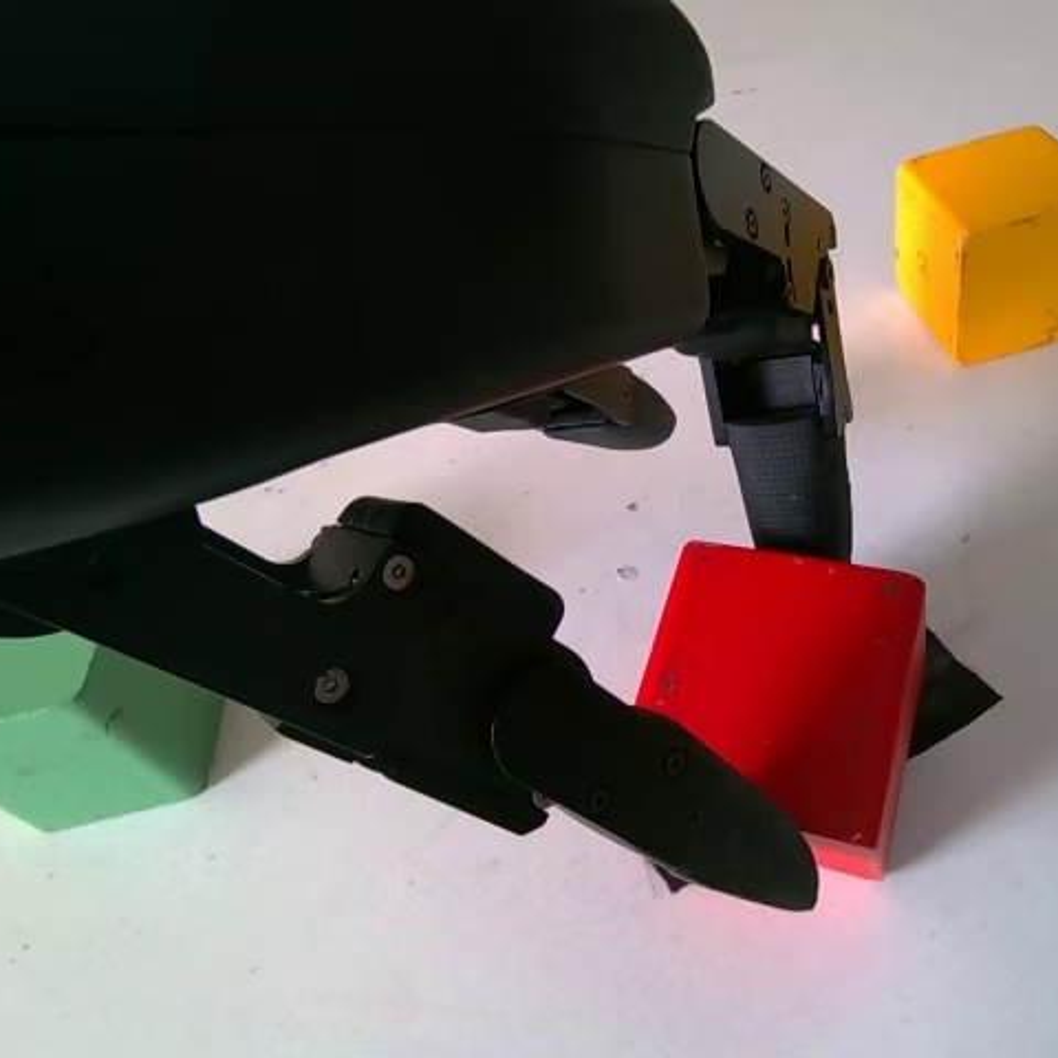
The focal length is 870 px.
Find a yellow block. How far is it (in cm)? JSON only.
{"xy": [1003, 221], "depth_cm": 19.9}
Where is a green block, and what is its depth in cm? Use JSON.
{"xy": [58, 728], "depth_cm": 17.7}
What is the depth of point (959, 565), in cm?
19.9
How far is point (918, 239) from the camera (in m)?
0.224
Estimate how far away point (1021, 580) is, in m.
0.194
